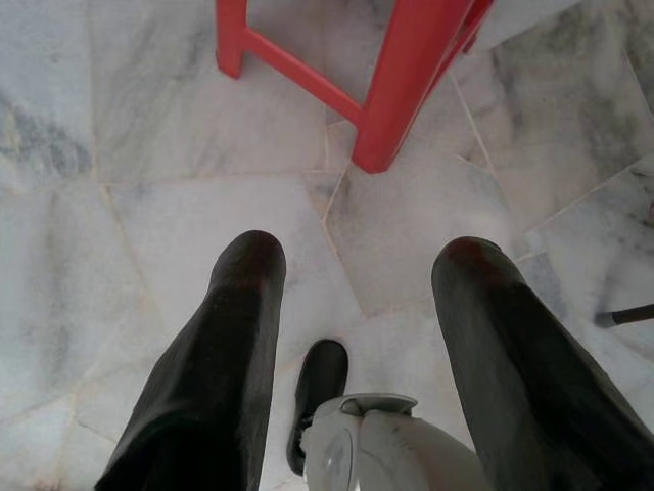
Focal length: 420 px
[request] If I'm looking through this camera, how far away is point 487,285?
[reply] Roughly 80 millimeters from the viewpoint.
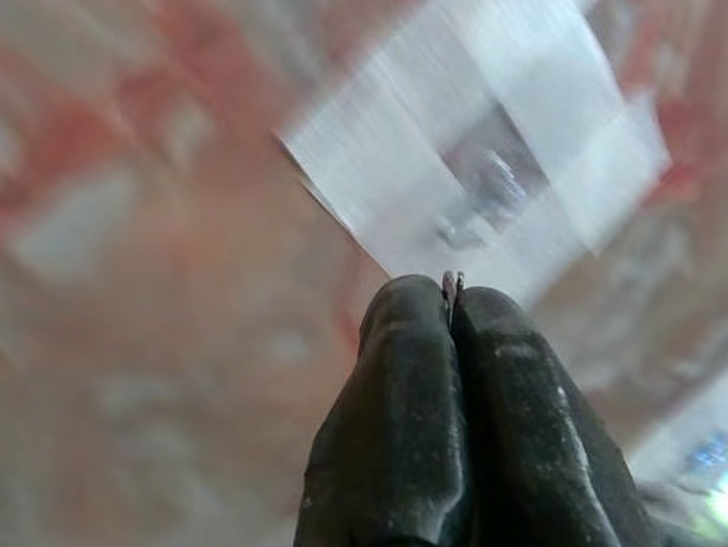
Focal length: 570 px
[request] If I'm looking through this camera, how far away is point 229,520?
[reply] Roughly 205 millimeters from the viewpoint.
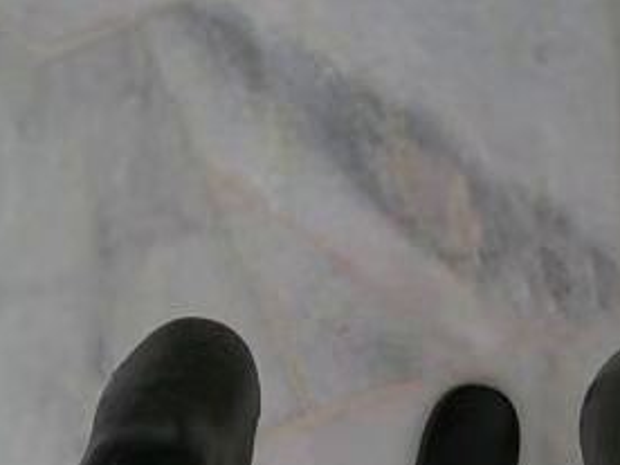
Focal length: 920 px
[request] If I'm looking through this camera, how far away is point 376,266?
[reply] Roughly 656 millimeters from the viewpoint.
